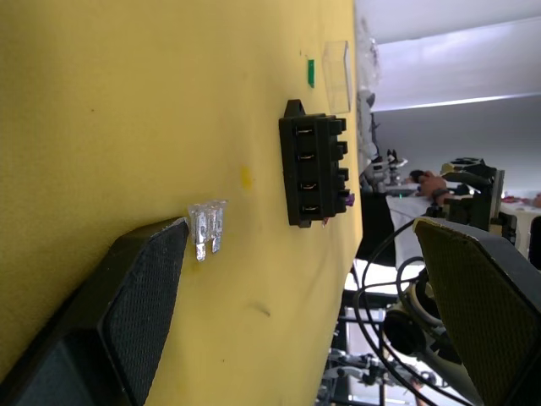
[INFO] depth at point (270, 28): 197 mm
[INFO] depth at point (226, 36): 145 mm
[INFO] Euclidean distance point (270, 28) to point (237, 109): 79 mm
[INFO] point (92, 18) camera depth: 81 mm
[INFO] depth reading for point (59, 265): 69 mm
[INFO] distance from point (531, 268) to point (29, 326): 100 mm
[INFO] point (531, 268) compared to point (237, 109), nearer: Point (531, 268)
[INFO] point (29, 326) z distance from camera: 63 mm
